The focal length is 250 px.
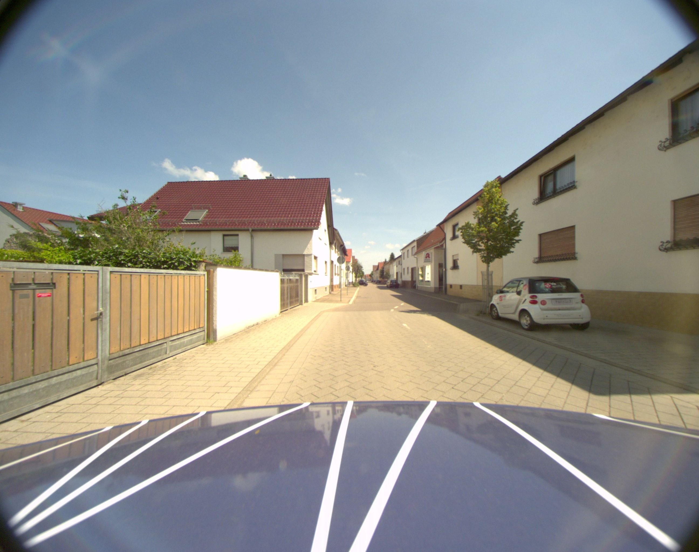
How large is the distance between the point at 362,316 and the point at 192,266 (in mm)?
6369

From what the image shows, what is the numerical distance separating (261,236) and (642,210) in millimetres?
17404

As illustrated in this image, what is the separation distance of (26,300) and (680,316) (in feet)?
41.7

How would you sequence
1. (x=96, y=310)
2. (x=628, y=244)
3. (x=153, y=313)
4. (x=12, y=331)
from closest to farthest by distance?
(x=12, y=331)
(x=96, y=310)
(x=153, y=313)
(x=628, y=244)

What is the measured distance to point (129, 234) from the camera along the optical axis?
24.2 ft

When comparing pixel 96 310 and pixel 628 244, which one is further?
pixel 628 244

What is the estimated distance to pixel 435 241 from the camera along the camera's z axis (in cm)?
2718

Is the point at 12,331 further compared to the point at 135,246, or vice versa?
the point at 135,246

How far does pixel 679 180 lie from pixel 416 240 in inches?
1206

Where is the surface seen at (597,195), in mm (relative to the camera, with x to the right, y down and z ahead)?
(8656, -2940, 8621)

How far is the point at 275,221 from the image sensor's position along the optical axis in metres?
16.5

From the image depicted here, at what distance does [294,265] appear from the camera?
658 inches

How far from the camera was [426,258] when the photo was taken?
93.3ft

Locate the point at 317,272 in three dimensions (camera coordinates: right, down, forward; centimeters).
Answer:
(-251, -48, 1859)

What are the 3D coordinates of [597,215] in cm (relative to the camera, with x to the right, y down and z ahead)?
(865, -223, 862)

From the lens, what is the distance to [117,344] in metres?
3.68

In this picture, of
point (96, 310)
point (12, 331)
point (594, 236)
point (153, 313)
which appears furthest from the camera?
point (594, 236)

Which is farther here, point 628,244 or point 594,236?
point 594,236

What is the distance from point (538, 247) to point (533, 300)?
611 cm

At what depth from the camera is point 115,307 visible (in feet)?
12.0

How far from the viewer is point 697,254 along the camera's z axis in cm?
604

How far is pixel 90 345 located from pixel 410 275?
4066 cm

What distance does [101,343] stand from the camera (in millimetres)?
3441
